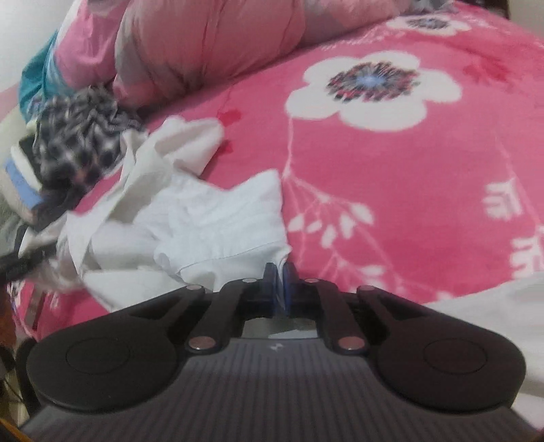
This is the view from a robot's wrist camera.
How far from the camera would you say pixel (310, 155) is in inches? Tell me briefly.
Somewhere near 10.0 inches.
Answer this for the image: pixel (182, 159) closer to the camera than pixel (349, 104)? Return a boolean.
true
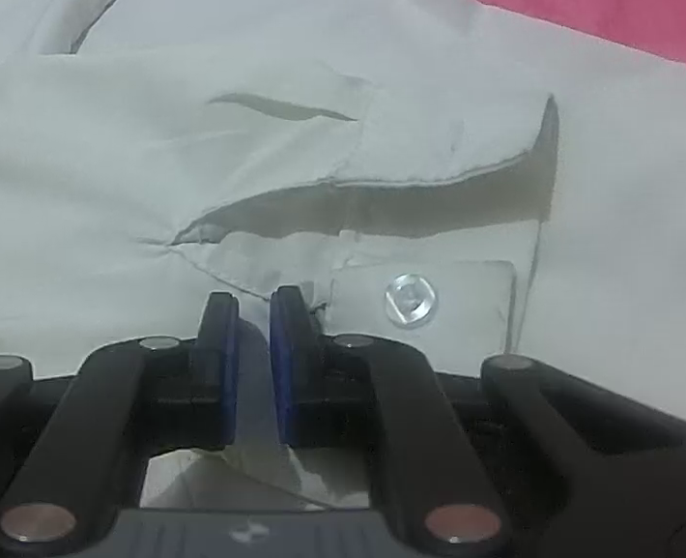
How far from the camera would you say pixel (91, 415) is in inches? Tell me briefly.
Somewhere near 3.1 inches.
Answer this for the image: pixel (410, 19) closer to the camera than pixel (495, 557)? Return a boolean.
false
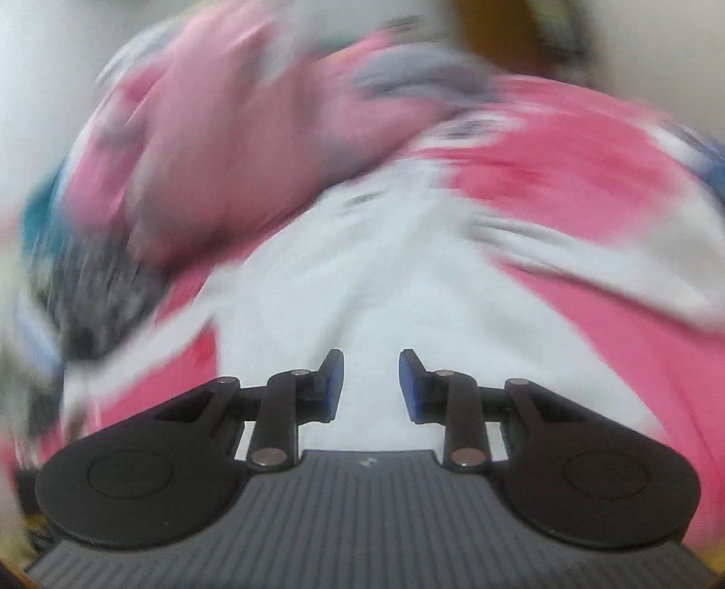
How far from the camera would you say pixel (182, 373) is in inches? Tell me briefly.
Somewhere near 17.7 inches.
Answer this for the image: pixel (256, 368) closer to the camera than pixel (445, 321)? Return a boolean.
false
